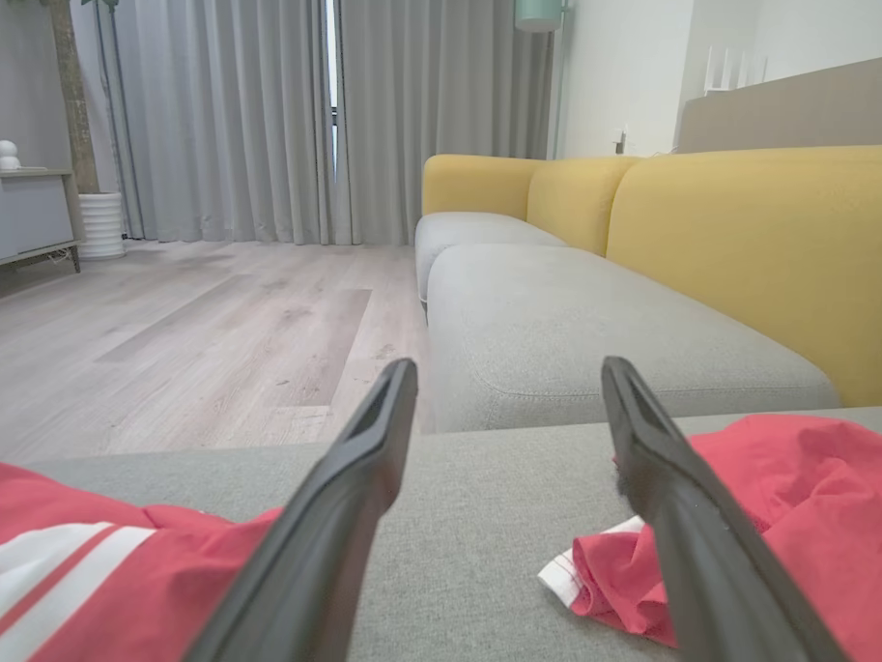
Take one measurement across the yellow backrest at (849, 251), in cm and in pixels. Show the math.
Physical span ≈ 41.1 cm
Edge pixels: (840, 393), (857, 147)
Span in the image = √((857 - 840)² + (393 - 147)²) = 247 px
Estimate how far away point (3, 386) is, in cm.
116.7
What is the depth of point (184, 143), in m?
3.017
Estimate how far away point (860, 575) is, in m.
0.229
